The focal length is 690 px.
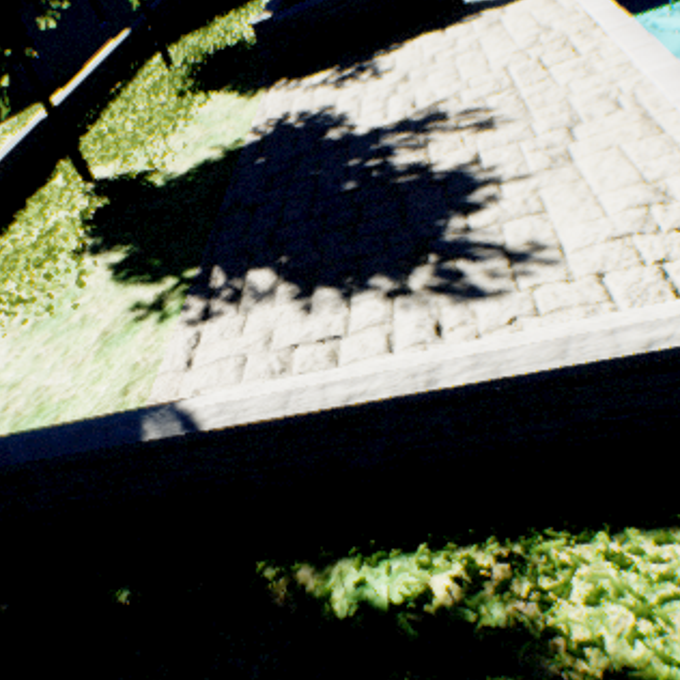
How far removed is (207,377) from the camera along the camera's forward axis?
6.02 m

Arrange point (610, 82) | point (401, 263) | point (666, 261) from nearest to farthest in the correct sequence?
1. point (666, 261)
2. point (401, 263)
3. point (610, 82)

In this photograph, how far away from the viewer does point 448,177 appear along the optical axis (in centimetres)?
762

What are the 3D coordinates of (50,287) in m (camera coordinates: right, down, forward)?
(-3.86, -0.71, 8.66)

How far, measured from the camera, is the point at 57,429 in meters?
4.56

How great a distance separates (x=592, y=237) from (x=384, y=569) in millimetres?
3377

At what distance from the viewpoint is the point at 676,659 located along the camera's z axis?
330cm

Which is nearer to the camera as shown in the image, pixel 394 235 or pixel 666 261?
pixel 666 261

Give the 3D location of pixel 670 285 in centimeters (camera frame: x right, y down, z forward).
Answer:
(223, -37, 527)

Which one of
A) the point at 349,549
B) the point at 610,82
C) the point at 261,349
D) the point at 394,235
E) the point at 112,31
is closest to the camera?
the point at 349,549

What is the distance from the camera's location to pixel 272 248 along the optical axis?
25.0ft

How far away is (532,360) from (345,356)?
6.80ft

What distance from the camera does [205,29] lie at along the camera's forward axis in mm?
19856

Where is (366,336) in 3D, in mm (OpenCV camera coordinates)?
(181, -22, 5816)

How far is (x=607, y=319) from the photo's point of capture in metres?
3.89

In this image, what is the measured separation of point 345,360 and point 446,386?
1.81 meters

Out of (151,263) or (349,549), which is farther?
(151,263)

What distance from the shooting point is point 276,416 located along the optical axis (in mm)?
4124

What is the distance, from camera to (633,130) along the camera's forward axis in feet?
23.6

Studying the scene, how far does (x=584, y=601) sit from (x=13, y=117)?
71.2 ft

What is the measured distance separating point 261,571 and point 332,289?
3044 millimetres

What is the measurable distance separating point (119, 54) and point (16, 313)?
12.9 metres

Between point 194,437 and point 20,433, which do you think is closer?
point 194,437
